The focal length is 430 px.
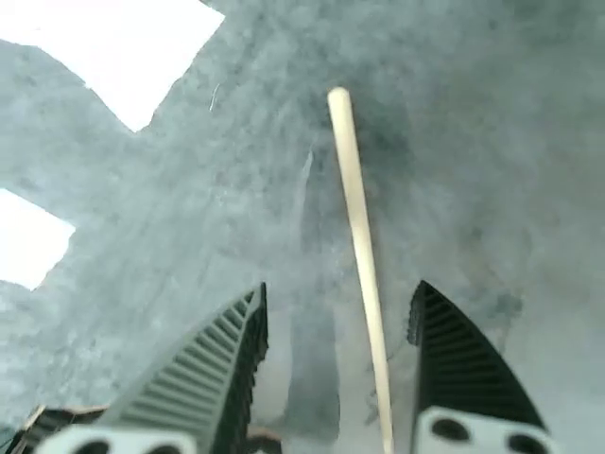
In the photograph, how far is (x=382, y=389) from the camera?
0.615 feet

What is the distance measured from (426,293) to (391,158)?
40mm

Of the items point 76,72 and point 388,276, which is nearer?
point 76,72

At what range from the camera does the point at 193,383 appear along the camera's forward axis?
0.289ft

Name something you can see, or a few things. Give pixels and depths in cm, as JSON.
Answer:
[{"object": "loose chopstick", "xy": [355, 218], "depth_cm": 13.7}]

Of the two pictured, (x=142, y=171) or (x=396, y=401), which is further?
(x=396, y=401)

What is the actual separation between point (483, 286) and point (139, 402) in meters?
0.120

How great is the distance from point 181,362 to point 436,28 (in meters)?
0.099

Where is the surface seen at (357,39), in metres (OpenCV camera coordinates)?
(0.014, -0.047, 0.108)

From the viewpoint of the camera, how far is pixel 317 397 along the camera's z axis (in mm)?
196

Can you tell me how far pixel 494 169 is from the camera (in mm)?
127

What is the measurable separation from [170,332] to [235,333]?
0.262ft

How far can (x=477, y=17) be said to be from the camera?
0.341 feet

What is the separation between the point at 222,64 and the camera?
4.43 inches

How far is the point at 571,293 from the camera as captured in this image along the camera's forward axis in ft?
0.505

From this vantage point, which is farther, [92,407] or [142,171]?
[92,407]

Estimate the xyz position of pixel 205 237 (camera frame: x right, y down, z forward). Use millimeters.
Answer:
(-33, 3, 145)

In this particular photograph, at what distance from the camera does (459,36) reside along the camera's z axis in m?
0.106
